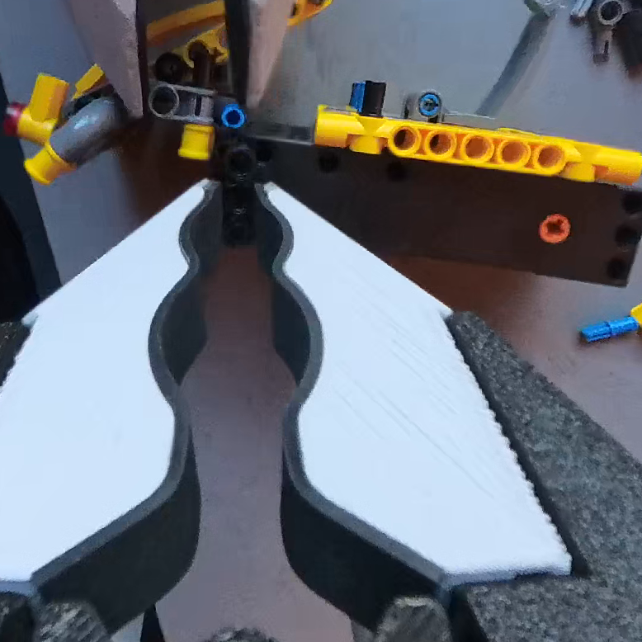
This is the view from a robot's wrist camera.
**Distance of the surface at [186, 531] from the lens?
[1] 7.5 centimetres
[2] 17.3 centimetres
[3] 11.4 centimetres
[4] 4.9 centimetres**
1

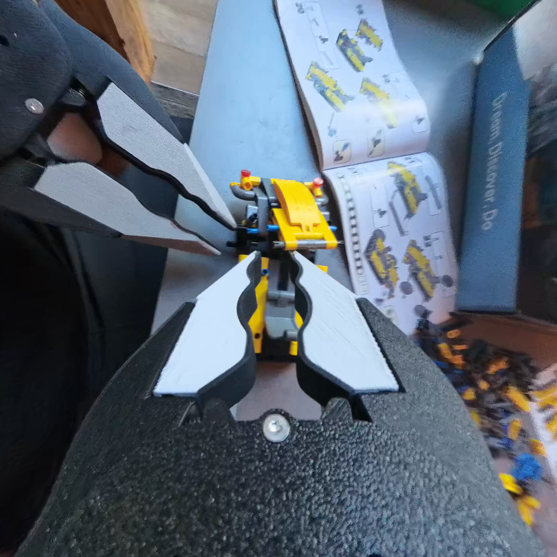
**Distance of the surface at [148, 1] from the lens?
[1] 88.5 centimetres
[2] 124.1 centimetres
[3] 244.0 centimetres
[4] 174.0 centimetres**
1

